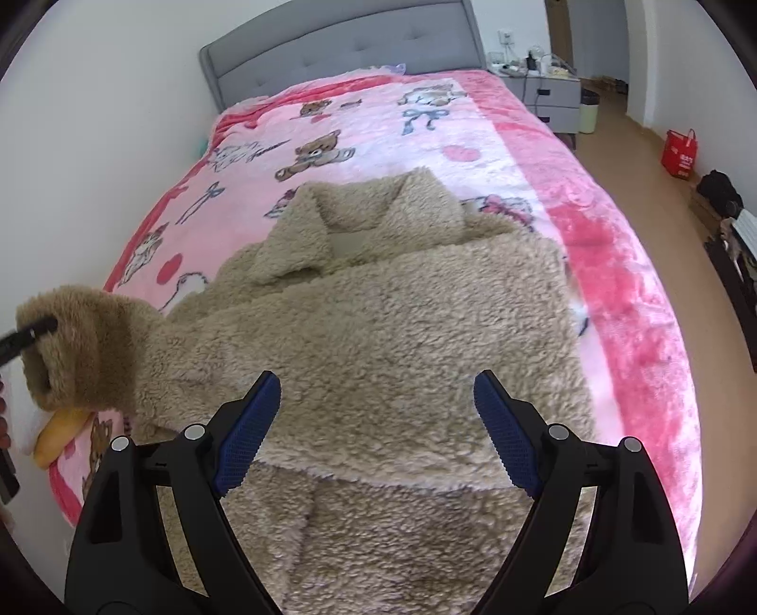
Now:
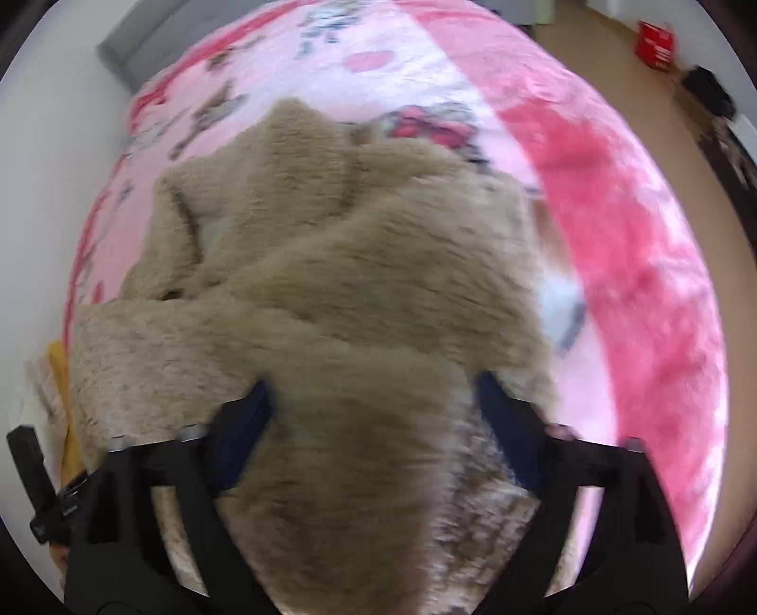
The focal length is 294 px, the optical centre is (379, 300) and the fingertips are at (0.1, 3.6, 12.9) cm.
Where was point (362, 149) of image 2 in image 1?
[467, 215]
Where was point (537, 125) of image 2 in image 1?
[569, 220]
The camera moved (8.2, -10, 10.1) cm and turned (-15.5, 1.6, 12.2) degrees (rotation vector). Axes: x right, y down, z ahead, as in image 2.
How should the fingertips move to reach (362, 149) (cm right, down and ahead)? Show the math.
Same point in image 1: (467, 215)
Lens distortion: too large to triangulate
Depth: about 19.1 cm
Right of the camera: about -1.3 cm
Down from the camera: about -10.9 cm
From the fingertips = (right, down, depth) - fingertips = (-1.3, -10.9, 19.1) - (0.1, 3.6, 12.9) = (-1.4, -14.5, 6.2) cm
Between the fingers? no
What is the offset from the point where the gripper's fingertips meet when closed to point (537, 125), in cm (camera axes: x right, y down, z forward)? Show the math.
Same point in image 1: (569, 220)
Lens distortion: too large to triangulate
Depth: about 19.4 cm
Right of the camera: about 13.7 cm
Down from the camera: about -15.2 cm
From the fingertips = (right, down, depth) - fingertips = (13.7, -15.2, 19.4) - (0.1, 3.6, 12.9) = (13.6, -18.8, 6.5) cm
Between the fingers? no
